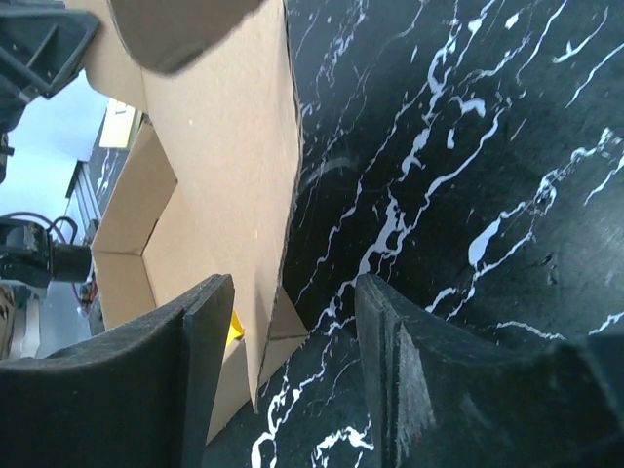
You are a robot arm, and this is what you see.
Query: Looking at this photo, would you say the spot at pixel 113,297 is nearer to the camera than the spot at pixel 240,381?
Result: no
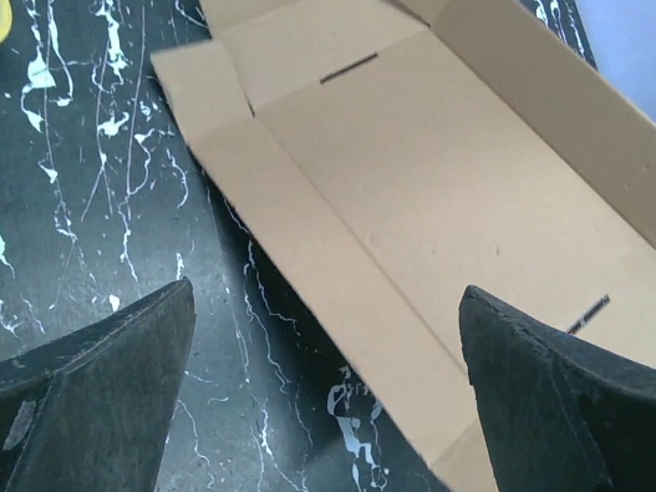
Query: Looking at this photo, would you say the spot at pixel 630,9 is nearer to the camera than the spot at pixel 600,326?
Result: no
